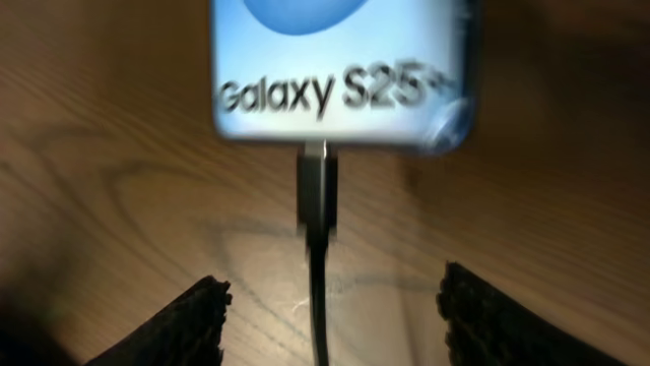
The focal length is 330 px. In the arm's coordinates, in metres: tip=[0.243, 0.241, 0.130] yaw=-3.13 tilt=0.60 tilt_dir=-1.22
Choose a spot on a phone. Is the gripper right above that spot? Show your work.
Phone: at (341, 71)
Where the gripper would land: (367, 257)
Error right in the picture ≈ 0.009 m, after correcting for the viewing angle (in raw pixels, the point is left of the landing spot)
Error up in the picture ≈ 0.062 m
Picture right, in the arm's axes = (cos(yaw), sin(yaw)) = (cos(-3.13), sin(-3.13)) = (-1.000, -0.012)
Picture up, in the arm's axes = (-sin(yaw), cos(yaw)) = (0.012, -1.000)
Move = error right · picture right + error up · picture up = 0.009 · (-1.000, -0.012) + 0.062 · (0.012, -1.000) = (-0.008, -0.062) m
New position = tip + move = (0.243, 0.241) + (-0.008, -0.062) = (0.235, 0.179) m
Length of the move = √((-0.008)² + (-0.062)²) = 0.063 m
Lined up (within 0.02 m)? 0.063 ≥ 0.02, so no
